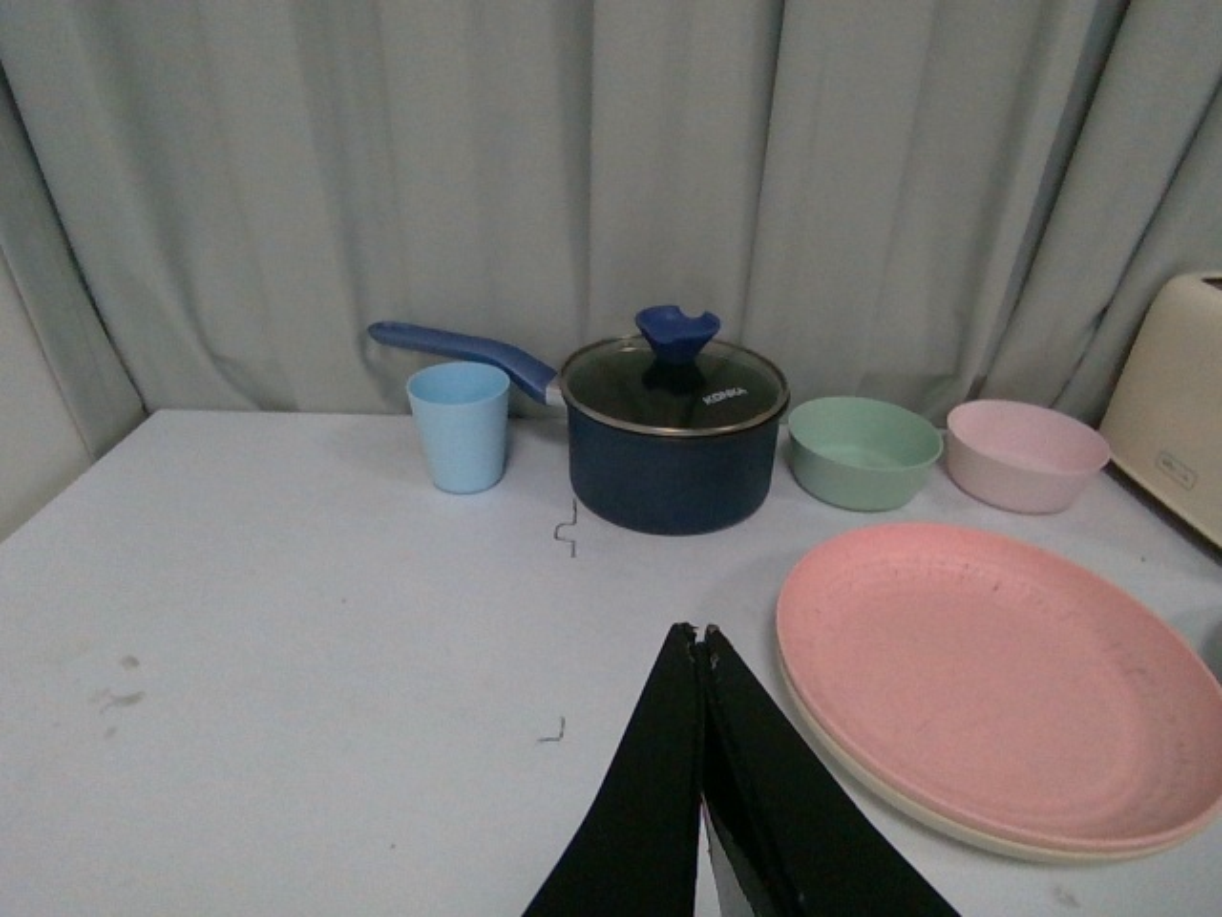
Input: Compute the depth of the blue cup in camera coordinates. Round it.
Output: Approximately 57 cm.
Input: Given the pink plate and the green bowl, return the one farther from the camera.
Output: The green bowl, by depth.
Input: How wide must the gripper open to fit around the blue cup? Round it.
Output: That'd be about 7 cm.
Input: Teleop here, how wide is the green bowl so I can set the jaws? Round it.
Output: I'd put it at 11 cm.
